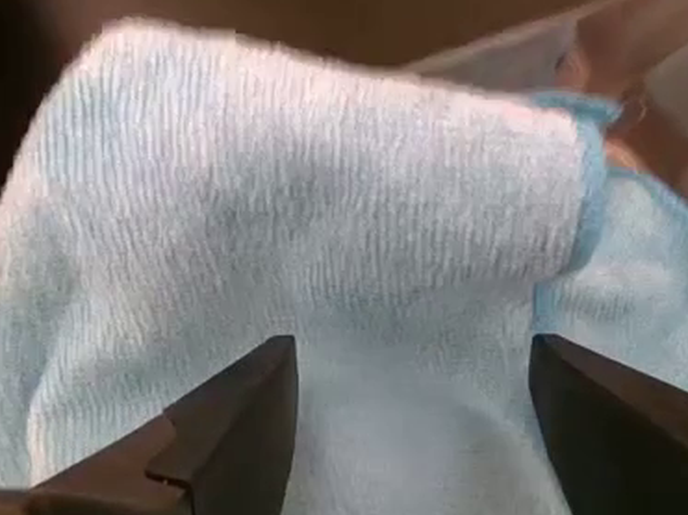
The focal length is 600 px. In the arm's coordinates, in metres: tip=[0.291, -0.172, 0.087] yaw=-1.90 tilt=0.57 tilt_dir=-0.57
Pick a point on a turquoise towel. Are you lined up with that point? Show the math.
Turquoise towel: at (316, 247)
Spot straight below the gripper: (414, 373)
Error right in the picture ≈ -0.018 m
Error up in the picture ≈ 0.020 m
Picture right, in the arm's axes = (cos(yaw), sin(yaw)) = (cos(-1.90), sin(-1.90)) = (-0.323, -0.946)
Picture up, in the arm's axes = (-sin(yaw), cos(yaw)) = (0.946, -0.323)
Move = error right * picture right + error up * picture up = -0.018 * (-0.323, -0.946) + 0.020 * (0.946, -0.323) = (0.025, 0.011) m
Goal = tip + move = (0.291, -0.172) + (0.025, 0.011) = (0.316, -0.161) m
Distance to move = sqrt(0.025^2 + 0.011^2) = 0.027 m
Lined up (within 0.02 m)? 0.027 >= 0.02, so no
